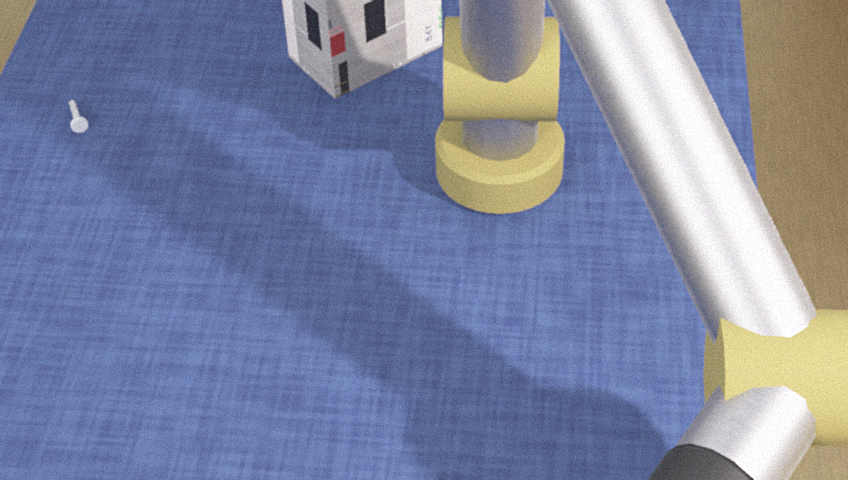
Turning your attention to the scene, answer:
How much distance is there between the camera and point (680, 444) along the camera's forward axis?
25.27 inches

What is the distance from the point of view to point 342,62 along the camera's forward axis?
100.7 centimetres

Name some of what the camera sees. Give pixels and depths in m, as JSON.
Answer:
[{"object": "bolt", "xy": [77, 120], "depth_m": 0.999}]

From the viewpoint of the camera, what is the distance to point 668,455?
638 millimetres

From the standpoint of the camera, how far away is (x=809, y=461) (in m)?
1.595

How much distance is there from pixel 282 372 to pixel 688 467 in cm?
30.7

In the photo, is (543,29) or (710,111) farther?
(543,29)

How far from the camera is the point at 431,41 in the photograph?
1.054 m

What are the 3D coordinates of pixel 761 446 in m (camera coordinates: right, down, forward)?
(0.153, 0.094, 0.629)

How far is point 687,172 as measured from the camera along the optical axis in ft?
2.155

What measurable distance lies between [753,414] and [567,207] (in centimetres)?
32.6

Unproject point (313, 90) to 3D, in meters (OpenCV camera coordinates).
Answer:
(-0.082, -0.111, 1.033)

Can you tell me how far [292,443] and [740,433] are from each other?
28.7 centimetres

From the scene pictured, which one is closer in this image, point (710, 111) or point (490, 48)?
point (710, 111)

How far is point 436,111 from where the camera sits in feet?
3.323

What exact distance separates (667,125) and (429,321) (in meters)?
0.265

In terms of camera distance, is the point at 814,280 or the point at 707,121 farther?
the point at 814,280

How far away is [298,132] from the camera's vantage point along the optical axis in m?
1.001
